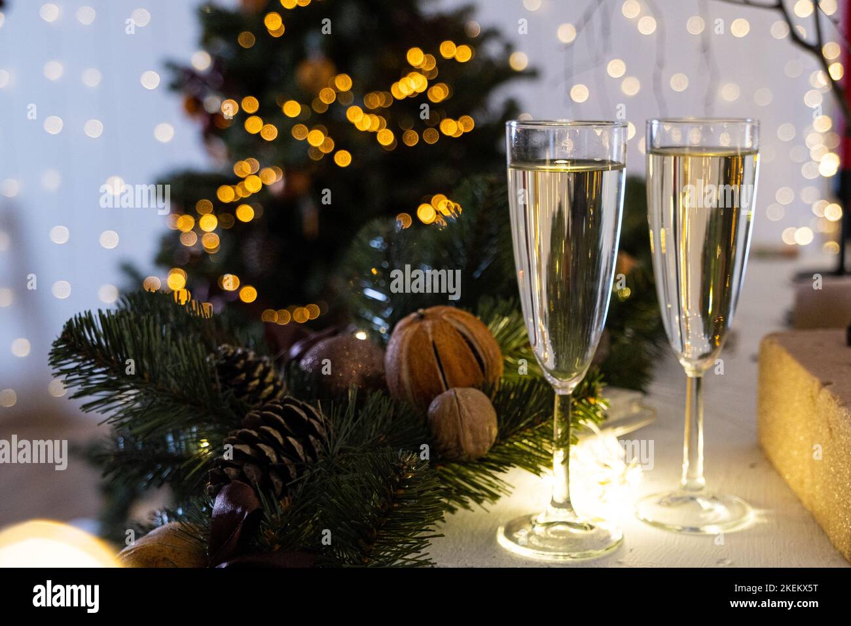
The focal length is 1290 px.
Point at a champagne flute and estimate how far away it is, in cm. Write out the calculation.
Location: (565, 294)
Edges: (558, 557), (565, 121)
Span in the image = sqrt((565 - 558)^2 + (557 - 121)^2) = 436 px
Actual span ≈ 22.0 cm
Distance from the camera = focal length * actual span / span in the image = 1290 * 22.0 / 436 = 65.1 cm
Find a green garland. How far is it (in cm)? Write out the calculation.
Location: (361, 444)
Edges: (50, 364), (539, 470)
Span in the image = sqrt((539 - 50)^2 + (470 - 364)^2) = 500 px
Actual span ≈ 27.2 cm
Distance from the camera = focal length * actual span / span in the image = 1290 * 27.2 / 500 = 70.2 cm
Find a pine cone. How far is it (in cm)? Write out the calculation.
Location: (272, 447)
Edges: (209, 492), (320, 413)
Span in the image = sqrt((320 - 209)^2 + (492 - 413)^2) = 136 px
Actual span ≈ 6.9 cm
Distance from the camera = focal length * actual span / span in the image = 1290 * 6.9 / 136 = 65.4 cm
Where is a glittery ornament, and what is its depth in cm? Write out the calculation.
Location: (345, 365)
Edges: (300, 362), (383, 366)
Span in the image = sqrt((383 - 300)^2 + (366 - 362)^2) = 83 px
Actual span ≈ 4.8 cm
Distance from the camera = focal length * actual span / span in the image = 1290 * 4.8 / 83 = 74.6 cm
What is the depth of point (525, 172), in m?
0.650
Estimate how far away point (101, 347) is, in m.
0.700
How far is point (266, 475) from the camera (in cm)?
64.9
